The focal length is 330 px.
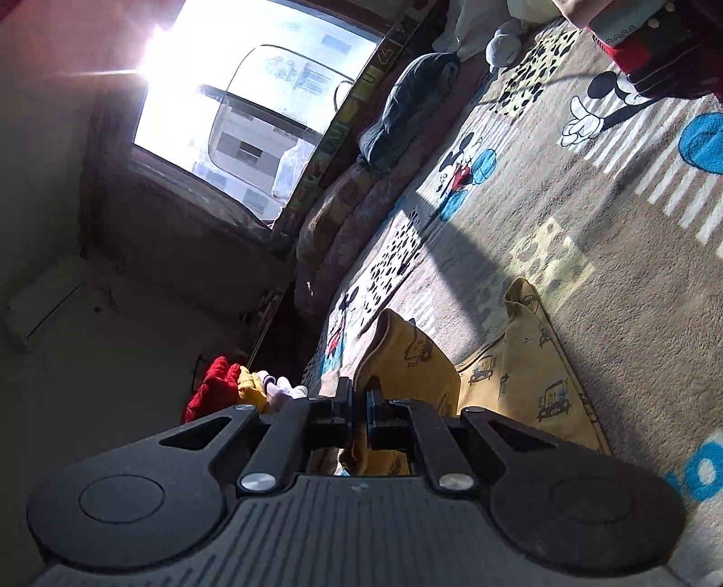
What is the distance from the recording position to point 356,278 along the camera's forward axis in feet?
3.937

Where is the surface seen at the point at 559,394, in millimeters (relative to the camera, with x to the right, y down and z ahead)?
(148, 66, 207)

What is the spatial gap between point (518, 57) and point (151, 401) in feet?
7.514

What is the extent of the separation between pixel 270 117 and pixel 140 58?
3.369ft

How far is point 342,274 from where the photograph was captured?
1434mm

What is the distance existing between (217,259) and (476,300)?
1.908m

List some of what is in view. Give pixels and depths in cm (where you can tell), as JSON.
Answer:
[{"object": "blanket", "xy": [587, 216], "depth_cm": 26.5}, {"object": "window", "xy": [253, 104]}, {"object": "yellow garment", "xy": [524, 379], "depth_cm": 25.0}]

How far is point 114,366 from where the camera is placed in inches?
65.74

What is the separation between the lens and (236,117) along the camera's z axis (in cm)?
161.4

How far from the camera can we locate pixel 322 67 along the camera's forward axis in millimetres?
1401

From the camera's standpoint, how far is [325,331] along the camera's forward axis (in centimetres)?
125.2

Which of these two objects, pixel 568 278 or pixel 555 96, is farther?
pixel 555 96

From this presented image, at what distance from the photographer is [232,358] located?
2.027m

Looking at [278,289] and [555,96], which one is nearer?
[555,96]

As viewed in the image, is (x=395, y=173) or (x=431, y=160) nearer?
(x=431, y=160)

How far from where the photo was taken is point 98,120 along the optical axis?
143.8 cm

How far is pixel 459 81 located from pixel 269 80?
3.530ft

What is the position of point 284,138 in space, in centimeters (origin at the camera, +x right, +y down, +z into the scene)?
(-40.2, -92.1, 168.0)
